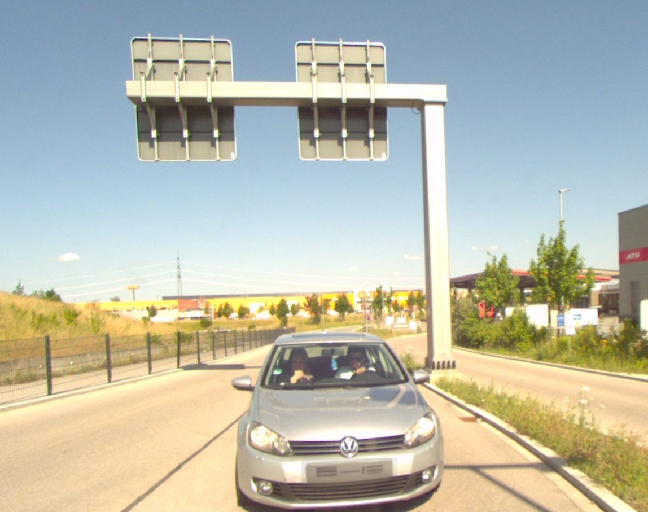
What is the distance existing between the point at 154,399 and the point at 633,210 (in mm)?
37669

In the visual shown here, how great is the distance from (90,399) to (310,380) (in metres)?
8.07

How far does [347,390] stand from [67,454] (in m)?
4.13

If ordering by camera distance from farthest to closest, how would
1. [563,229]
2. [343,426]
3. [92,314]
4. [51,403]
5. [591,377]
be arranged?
[92,314] → [563,229] → [591,377] → [51,403] → [343,426]

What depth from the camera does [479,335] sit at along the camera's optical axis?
26.6 m

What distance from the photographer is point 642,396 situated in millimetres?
9786

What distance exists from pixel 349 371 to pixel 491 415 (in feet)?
9.28

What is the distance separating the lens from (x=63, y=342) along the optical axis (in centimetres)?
3049

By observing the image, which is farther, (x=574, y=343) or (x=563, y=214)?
(x=563, y=214)

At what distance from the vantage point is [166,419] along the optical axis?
9.57 meters

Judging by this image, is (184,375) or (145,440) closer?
(145,440)

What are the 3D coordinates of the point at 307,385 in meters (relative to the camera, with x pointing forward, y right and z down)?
(5.75, -0.15, 1.47)

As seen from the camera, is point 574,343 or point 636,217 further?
point 636,217

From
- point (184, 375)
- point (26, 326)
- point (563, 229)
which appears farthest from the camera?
point (26, 326)

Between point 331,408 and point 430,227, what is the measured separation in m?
8.96

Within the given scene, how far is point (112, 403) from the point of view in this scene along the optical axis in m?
11.9

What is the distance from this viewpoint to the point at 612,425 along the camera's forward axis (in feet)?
24.0

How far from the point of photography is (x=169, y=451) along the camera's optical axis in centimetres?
704

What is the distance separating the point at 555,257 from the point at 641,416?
43.6 feet

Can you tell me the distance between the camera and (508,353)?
71.5 feet

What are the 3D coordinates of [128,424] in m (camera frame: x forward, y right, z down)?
(9.31, -3.38, 3.00)

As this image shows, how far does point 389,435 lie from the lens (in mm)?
3887

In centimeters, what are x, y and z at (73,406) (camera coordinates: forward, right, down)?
(1169, -534, 332)
